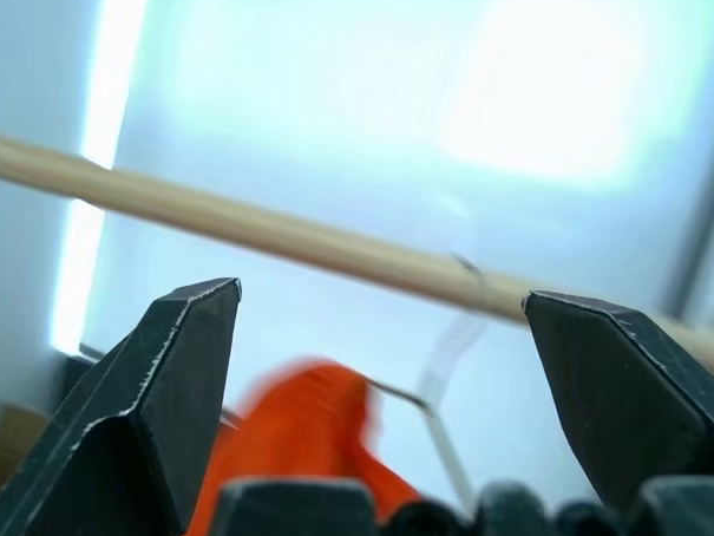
Input: What depth would a depth sensor at the camera report for point x=119, y=358?
Output: Close to 65 mm.
Input: which one is more distant point x=687, y=398 or point x=561, y=403
Output: That would be point x=561, y=403.
Input: Point x=630, y=315 is how far from the camera?
Output: 77 mm from the camera.
Input: So how far away from us is point x=557, y=338 in this picture?
Output: Its depth is about 93 mm.
Input: what is distance of point x=636, y=326 to the camera
Output: Close to 75 mm.
